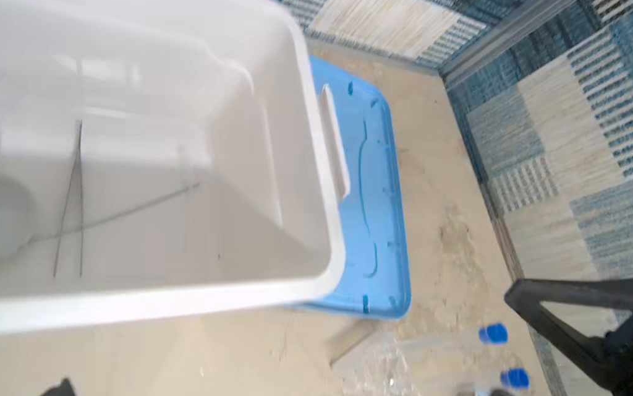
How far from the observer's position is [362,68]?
2.258 ft

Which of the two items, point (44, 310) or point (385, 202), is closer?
point (44, 310)

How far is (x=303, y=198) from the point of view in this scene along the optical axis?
0.326m

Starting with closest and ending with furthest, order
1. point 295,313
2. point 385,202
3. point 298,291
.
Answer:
point 298,291 < point 295,313 < point 385,202

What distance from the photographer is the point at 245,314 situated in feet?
1.408

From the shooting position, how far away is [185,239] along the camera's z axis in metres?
0.411

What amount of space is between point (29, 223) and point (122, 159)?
0.341ft

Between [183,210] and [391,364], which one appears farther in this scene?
[391,364]

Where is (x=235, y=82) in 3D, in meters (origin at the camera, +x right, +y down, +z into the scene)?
(-0.082, -0.108, 0.403)

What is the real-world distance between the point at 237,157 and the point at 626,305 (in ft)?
1.026

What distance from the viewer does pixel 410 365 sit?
20.96 inches

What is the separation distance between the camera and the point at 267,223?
360mm

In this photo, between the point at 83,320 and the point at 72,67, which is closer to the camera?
the point at 83,320

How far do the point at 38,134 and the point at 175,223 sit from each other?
147 millimetres

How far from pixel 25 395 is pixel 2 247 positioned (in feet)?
0.347

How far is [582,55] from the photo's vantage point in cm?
69.4

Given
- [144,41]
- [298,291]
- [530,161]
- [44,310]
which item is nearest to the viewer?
[44,310]

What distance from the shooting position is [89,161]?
0.380 meters

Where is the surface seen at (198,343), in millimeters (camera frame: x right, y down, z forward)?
(-114, 127, 391)

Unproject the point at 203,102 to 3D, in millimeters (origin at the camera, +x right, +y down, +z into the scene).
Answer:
(-123, -97, 434)

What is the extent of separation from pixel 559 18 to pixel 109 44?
0.715 meters

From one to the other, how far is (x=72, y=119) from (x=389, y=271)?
0.410 m

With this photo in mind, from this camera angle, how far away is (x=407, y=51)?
780mm
